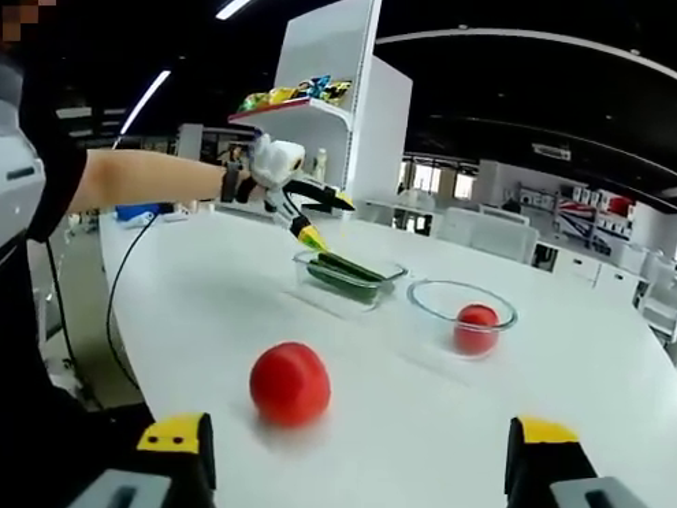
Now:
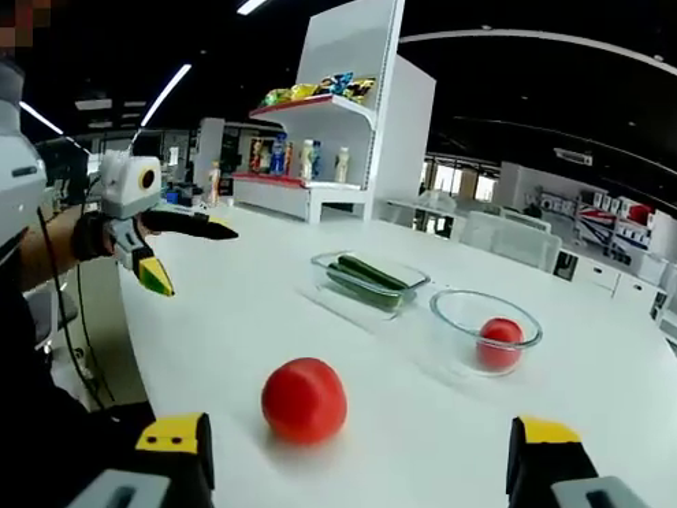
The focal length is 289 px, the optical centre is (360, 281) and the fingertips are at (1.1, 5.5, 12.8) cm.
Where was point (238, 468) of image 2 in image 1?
[230, 450]
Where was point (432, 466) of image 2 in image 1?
[415, 443]
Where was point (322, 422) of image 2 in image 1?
[307, 403]
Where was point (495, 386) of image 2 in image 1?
[474, 368]
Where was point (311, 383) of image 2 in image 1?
[296, 365]
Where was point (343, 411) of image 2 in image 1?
[328, 392]
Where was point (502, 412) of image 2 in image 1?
[483, 394]
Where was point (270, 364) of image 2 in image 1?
[255, 351]
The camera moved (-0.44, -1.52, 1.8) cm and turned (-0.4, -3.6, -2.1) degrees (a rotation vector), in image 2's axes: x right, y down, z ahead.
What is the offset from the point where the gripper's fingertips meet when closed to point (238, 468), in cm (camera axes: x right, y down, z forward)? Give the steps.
Same point in image 1: (230, 450)
Lens distortion: too large to triangulate
Depth by eye ~ 18.3 cm
Right of the camera ~ -9.9 cm
Down from the camera ~ 15.3 cm
From the fingertips = (right, down, depth) - fingertips = (-9.9, 15.3, 18.3) - (1.1, 5.5, 12.8) = (-11.0, 9.8, 5.5) cm
Between the fingers? no
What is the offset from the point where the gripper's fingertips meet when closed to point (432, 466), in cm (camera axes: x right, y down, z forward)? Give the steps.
Same point in image 1: (415, 443)
Lens distortion: too large to triangulate
Depth by eye ~ 21.3 cm
Right of the camera ~ 6.4 cm
Down from the camera ~ 16.4 cm
From the fingertips = (right, down, depth) - fingertips = (6.4, 16.4, 21.3) - (1.1, 5.5, 12.8) = (5.3, 10.9, 8.5) cm
Between the fingers? no
